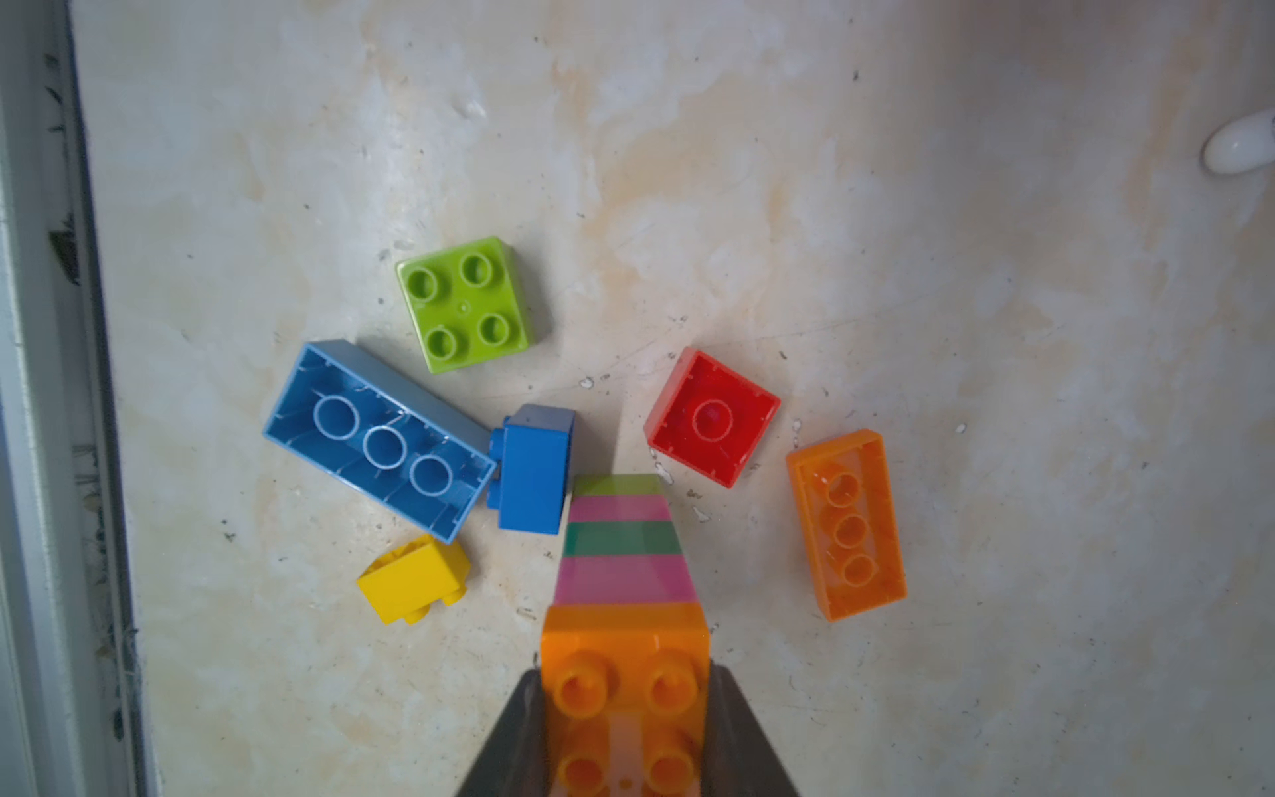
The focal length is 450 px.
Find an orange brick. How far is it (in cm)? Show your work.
Pixel: (839, 474)
Edge pixels: (831, 440), (869, 609)
Size in pixels = √((869 - 831)² + (609 - 440)²) = 173 px
Actual size ≈ 6.1 cm
Distance = focal length · actual size / size in pixels = 450 · 6.1 / 173 = 15.9 cm
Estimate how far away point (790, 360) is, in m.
0.149
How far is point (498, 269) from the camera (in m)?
0.122
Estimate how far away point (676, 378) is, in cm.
13.3
